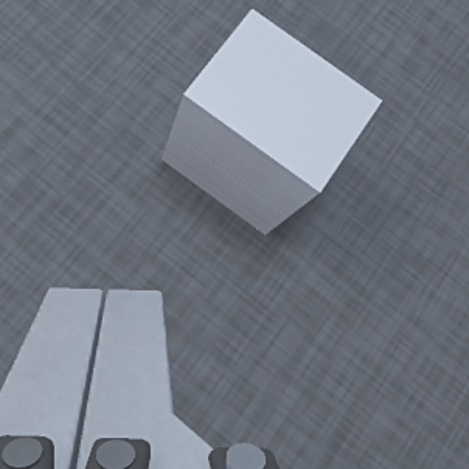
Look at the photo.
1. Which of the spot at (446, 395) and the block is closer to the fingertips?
It's the block.
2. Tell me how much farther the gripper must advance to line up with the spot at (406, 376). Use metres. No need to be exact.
About 0.13 meters.
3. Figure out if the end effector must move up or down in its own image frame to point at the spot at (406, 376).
Down in the wrist-cam view.
